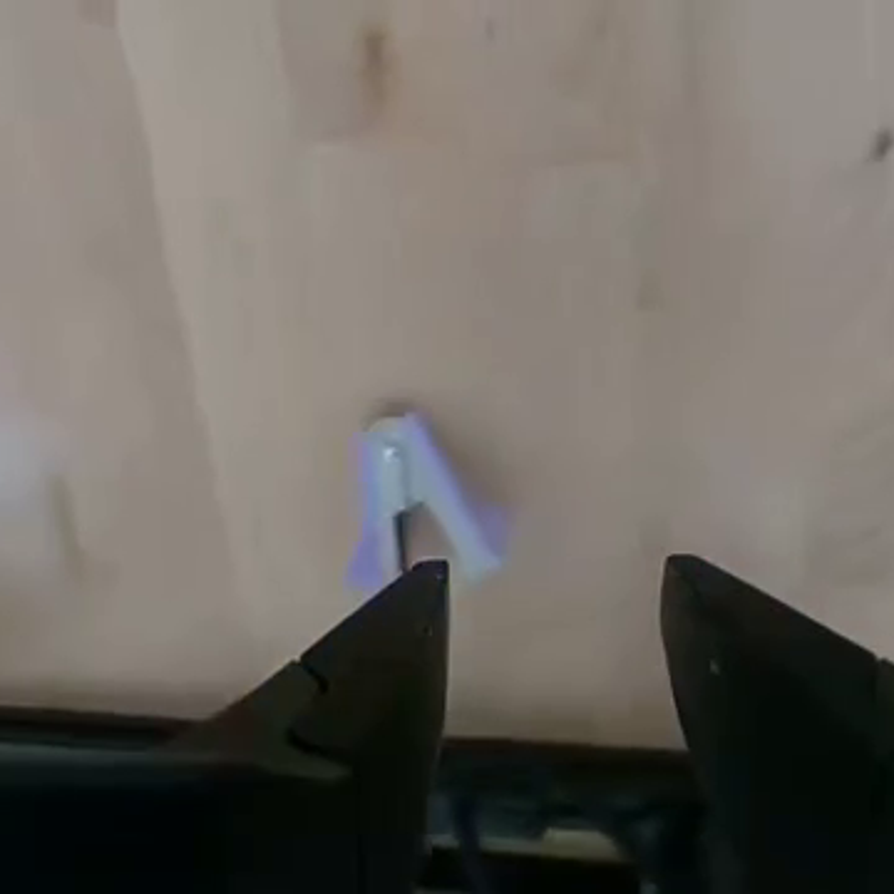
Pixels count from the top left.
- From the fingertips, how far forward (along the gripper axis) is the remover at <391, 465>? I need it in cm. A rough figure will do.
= 13
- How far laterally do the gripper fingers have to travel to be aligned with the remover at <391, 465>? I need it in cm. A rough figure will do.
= left 4
